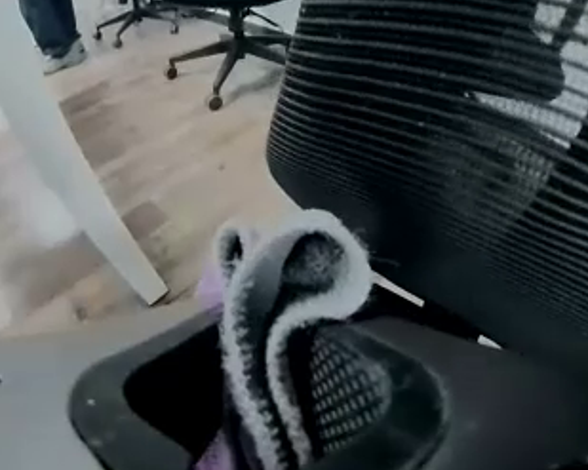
Please report the distance between the lens and the spot at pixel (174, 269).
A) 38.4 cm B) 116.0 cm C) 22.1 cm D) 66.7 cm
D
The spot at pixel (132, 132) or the spot at pixel (113, 75): which one is nearer the camera?
A) the spot at pixel (113, 75) B) the spot at pixel (132, 132)
B
If I'm looking through this camera, how far away is the spot at pixel (204, 193)?
A) 28.3 cm B) 47.5 cm C) 79.5 cm
C
Say the depth of the spot at pixel (115, 187).
A) 77.2 cm B) 138.2 cm C) 247.4 cm D) 43.1 cm
A
At what distance from the camera does the spot at pixel (21, 297) appear?
A) 25.6 cm B) 55.7 cm
B
quick q: the spot at pixel (276, 84) under 60 cm from the cam?
A) Yes B) No
B
Checking: how far is the spot at pixel (132, 132) from the spot at pixel (204, 193)?
A) 19.8 cm B) 65.8 cm C) 44.1 cm D) 29.5 cm
C
What distance is there between the spot at pixel (21, 297) and the spot at pixel (174, 269)?
A) 235.0 cm B) 131.4 cm C) 41.1 cm D) 73.5 cm
C
